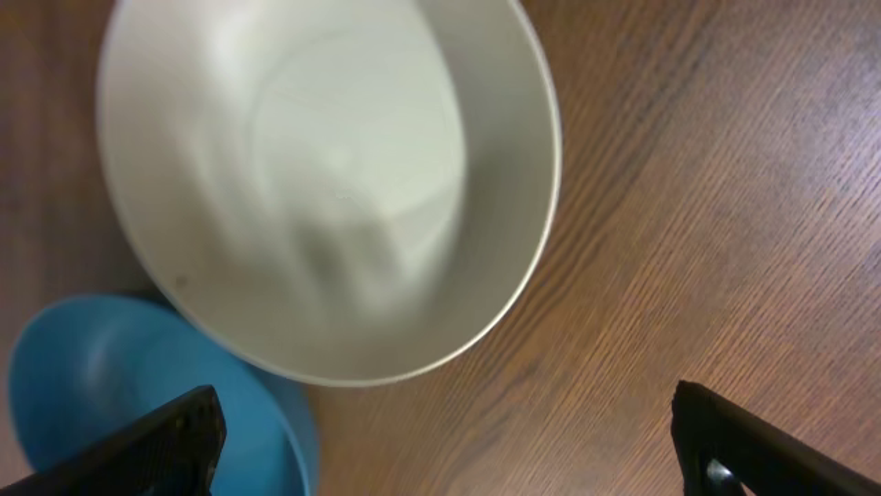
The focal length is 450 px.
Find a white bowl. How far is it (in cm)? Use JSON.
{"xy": [328, 130], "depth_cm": 22.4}
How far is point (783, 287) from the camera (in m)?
0.201
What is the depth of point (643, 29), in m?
0.185
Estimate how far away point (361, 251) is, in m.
0.239
